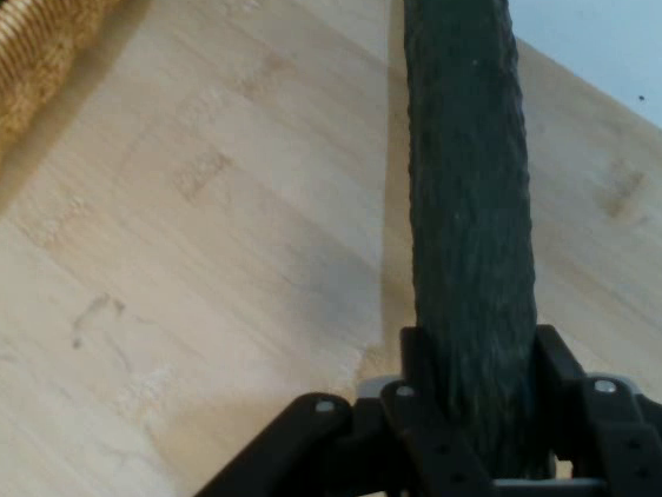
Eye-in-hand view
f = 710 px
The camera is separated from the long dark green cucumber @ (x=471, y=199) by 16.8 cm.
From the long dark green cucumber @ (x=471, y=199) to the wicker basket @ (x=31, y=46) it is 15.3 cm.
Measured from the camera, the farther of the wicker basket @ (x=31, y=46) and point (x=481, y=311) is the wicker basket @ (x=31, y=46).
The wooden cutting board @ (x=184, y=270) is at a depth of 25.4 cm.
